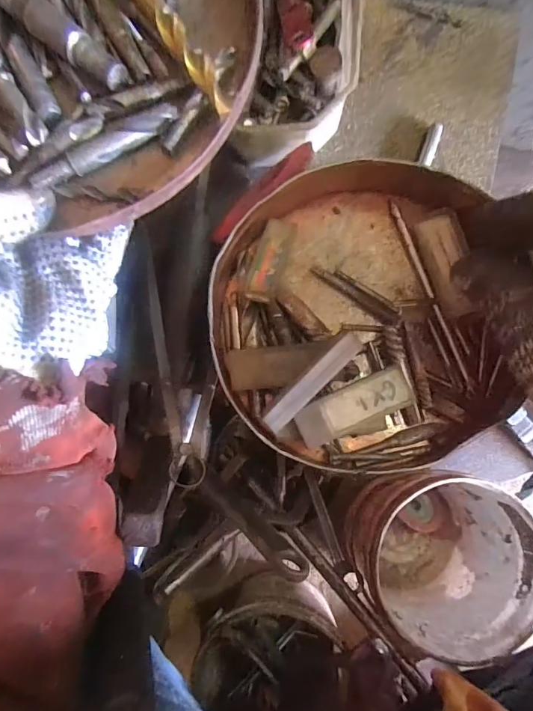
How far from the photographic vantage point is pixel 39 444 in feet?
0.667

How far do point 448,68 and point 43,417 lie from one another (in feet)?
1.404

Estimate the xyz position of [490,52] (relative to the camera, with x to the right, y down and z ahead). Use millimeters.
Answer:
(192, -258, 391)

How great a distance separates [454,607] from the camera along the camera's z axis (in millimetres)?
532

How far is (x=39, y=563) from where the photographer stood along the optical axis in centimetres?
20.6

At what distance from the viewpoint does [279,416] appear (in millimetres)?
253

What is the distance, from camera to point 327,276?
0.309 metres

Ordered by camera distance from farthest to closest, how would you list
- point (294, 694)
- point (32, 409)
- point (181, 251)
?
point (294, 694) → point (181, 251) → point (32, 409)

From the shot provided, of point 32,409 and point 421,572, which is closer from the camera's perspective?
point 32,409

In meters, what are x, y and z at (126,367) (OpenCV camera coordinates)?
(-0.121, 0.012, 0.354)

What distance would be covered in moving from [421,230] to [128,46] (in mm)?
211

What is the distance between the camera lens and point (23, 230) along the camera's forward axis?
20.3 cm

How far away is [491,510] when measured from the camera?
1.756ft

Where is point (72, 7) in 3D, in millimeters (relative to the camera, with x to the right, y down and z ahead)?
(-104, -184, 232)

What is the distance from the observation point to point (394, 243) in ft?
1.028

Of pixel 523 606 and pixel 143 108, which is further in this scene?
pixel 523 606

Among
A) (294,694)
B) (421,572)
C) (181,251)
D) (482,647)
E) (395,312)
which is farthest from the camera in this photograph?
(421,572)

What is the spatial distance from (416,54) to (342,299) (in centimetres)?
24.4

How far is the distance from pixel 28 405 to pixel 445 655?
1.630 feet

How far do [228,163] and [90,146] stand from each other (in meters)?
0.144

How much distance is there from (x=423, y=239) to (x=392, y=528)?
473mm

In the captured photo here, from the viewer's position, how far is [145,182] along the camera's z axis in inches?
8.56

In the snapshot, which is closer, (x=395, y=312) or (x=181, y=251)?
(x=395, y=312)
